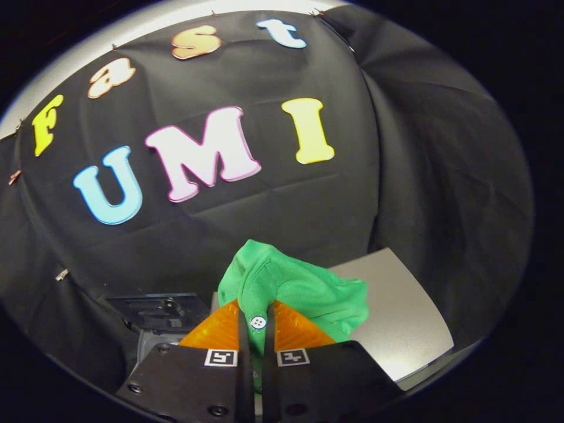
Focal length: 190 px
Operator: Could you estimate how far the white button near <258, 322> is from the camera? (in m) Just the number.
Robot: 0.099
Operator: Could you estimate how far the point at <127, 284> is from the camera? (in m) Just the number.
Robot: 0.703
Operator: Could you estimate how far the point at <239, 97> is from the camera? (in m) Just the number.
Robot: 0.577
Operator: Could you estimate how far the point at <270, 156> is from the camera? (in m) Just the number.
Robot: 0.700
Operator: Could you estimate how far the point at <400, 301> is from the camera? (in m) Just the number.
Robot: 0.238
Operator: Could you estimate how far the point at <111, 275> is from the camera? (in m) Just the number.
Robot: 0.655
